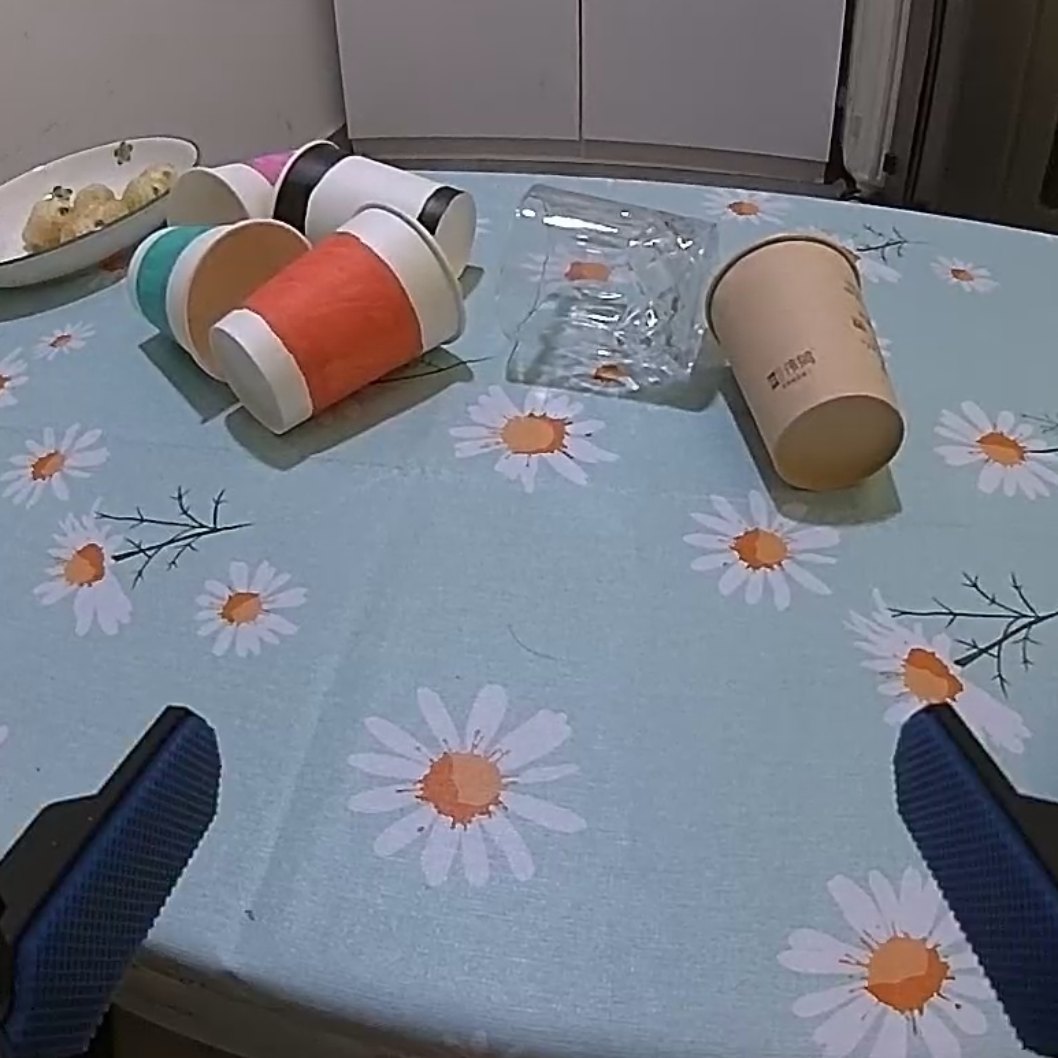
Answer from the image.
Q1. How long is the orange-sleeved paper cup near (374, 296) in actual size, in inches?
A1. 4.1 inches

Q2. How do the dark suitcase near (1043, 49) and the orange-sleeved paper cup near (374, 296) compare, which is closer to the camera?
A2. the orange-sleeved paper cup

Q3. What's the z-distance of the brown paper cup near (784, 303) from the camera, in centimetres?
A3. 30.6 centimetres

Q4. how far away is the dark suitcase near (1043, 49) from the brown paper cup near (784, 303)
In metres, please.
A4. 0.945 metres

